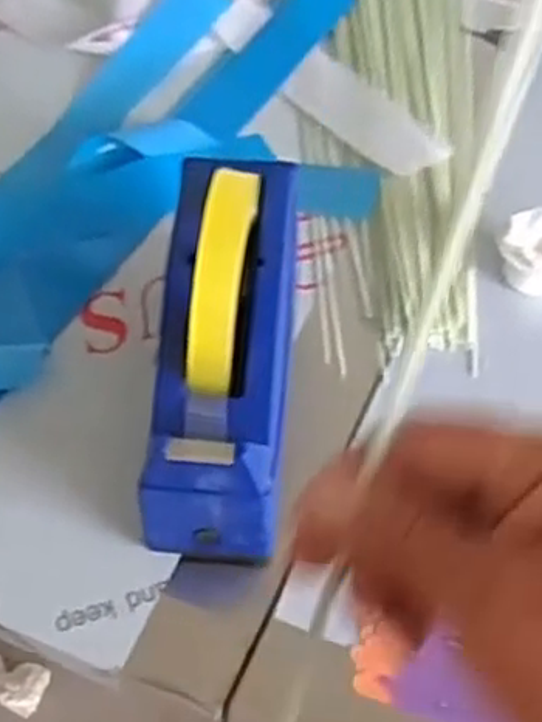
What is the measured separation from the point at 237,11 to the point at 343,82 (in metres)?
0.11

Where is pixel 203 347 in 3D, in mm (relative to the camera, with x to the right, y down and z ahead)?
(-33, -5, 491)

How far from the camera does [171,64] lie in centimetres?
75.4

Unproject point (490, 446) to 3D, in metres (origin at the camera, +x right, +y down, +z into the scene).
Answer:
(0.053, 0.021, 0.241)

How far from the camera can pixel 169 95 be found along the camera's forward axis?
743 millimetres

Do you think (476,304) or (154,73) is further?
(154,73)

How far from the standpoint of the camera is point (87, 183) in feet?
2.24

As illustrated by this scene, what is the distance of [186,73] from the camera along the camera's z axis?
29.67 inches

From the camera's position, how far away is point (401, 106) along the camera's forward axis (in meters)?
0.72

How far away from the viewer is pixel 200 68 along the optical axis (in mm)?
758

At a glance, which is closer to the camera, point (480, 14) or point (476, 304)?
point (476, 304)

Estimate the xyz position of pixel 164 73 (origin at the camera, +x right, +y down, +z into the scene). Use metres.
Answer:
(-0.077, -0.200, 0.751)

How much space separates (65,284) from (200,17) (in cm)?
25.3

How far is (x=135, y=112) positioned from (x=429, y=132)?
205mm

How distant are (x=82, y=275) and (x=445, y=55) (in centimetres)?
31.5

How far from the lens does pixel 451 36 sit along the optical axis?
773 mm

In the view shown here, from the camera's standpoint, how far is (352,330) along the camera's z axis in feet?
2.04

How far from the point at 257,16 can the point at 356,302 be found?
273 mm

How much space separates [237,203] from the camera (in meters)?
0.50

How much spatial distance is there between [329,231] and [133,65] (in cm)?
20.2
